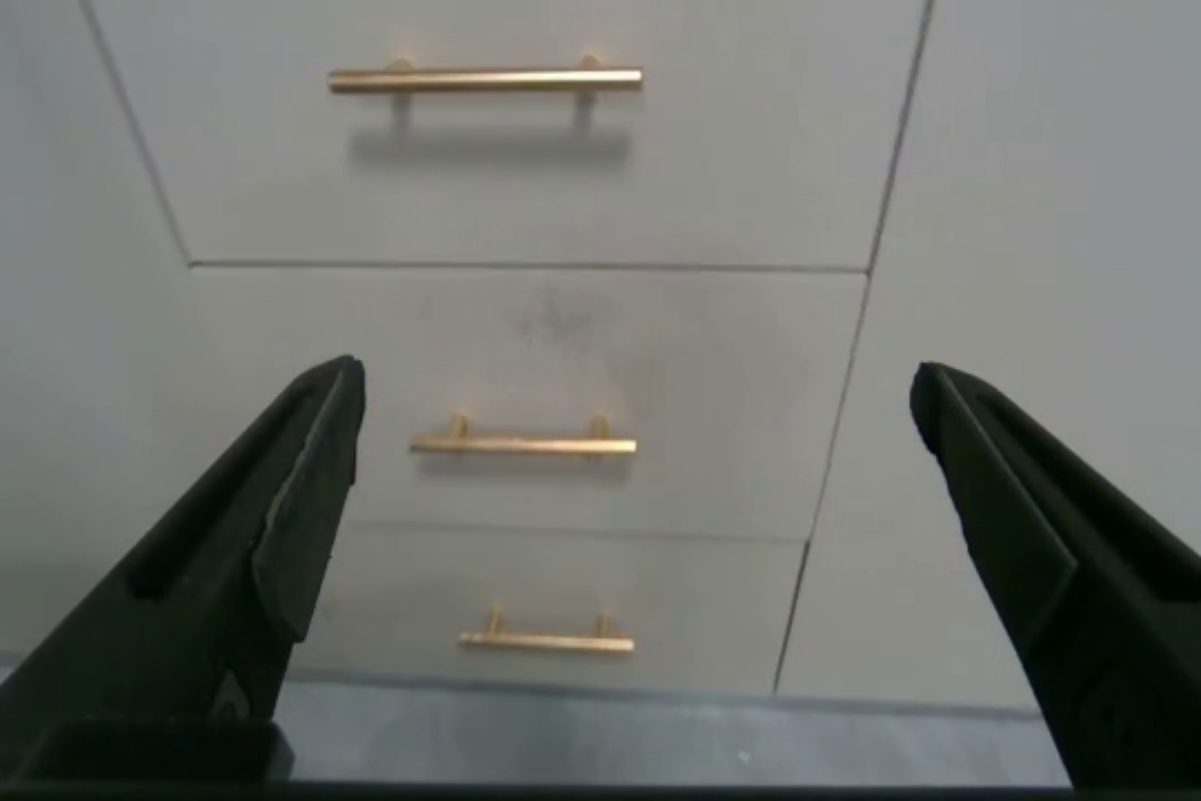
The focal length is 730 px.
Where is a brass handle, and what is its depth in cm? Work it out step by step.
Pixel: (399, 78)
Edges: (330, 74), (641, 74)
Span in pixels = 641 - 330 = 311 px
Actual span ~ 14.5 cm
Depth = focal length * actual span / span in pixels = 730 * 14.5 / 311 = 34.0 cm
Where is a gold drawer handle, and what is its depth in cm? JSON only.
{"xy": [606, 644], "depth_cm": 65.6}
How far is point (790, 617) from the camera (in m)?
0.65
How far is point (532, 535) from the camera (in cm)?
58.7
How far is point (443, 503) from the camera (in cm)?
56.8
